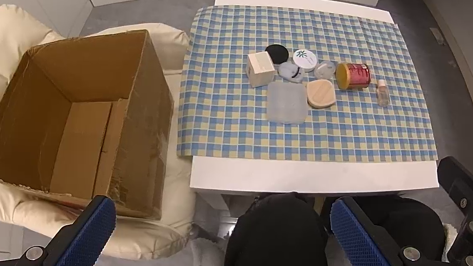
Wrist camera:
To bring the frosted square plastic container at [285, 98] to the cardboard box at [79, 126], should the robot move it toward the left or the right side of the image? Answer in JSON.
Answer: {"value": "left"}
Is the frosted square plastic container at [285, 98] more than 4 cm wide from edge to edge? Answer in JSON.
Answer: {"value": true}
